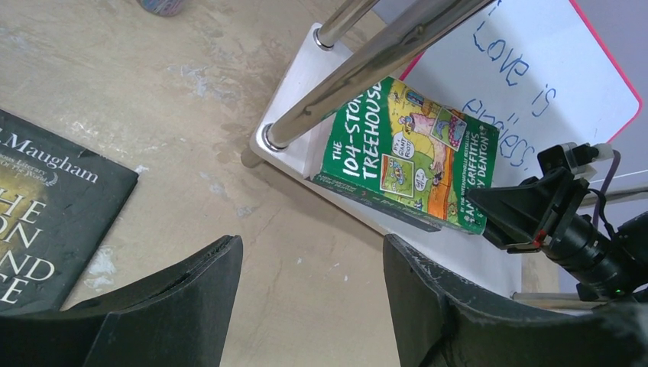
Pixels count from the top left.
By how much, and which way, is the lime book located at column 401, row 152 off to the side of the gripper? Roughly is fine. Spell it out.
eight centimetres right

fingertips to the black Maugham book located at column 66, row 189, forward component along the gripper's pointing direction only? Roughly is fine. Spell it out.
nine centimetres

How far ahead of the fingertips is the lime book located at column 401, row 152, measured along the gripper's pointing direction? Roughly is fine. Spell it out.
seventeen centimetres

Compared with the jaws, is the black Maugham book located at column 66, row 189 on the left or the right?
left

